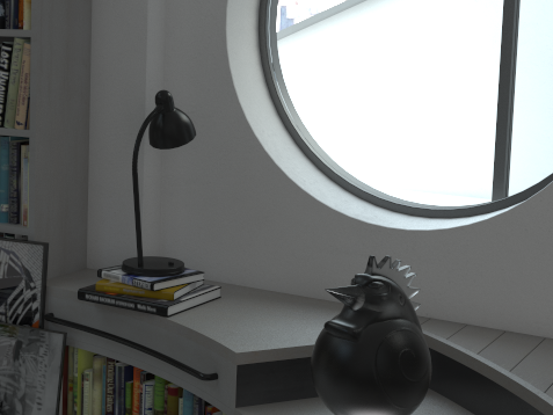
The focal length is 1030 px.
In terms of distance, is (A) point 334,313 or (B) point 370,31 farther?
(B) point 370,31

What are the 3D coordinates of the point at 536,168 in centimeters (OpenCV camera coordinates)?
(981, -150, 3985)

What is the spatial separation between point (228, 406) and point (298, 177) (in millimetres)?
1042

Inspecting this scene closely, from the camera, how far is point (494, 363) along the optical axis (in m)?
3.19

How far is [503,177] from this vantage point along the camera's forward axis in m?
21.1

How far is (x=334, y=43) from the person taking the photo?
24.2 m

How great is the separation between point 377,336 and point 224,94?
157 cm

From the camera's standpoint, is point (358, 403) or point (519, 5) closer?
point (358, 403)

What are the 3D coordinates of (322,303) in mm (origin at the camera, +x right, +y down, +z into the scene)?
(168, 350, 3828)

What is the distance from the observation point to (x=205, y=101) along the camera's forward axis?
4.01 meters

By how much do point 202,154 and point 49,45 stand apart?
2.40ft

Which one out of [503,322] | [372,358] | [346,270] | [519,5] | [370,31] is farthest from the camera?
[519,5]

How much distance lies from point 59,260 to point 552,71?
37.5 m

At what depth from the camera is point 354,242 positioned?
3795mm

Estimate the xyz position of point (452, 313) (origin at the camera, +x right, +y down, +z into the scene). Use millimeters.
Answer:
(608, 365, 3655)

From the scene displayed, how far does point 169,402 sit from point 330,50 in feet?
69.5

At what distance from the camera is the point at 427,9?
23638 millimetres

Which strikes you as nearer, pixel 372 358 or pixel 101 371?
pixel 372 358

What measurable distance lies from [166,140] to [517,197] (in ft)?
4.19

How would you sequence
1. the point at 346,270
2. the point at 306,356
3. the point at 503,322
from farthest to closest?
the point at 346,270
the point at 503,322
the point at 306,356

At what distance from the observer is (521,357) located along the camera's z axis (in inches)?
129

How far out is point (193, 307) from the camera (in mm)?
3659

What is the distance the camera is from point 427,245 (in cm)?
367
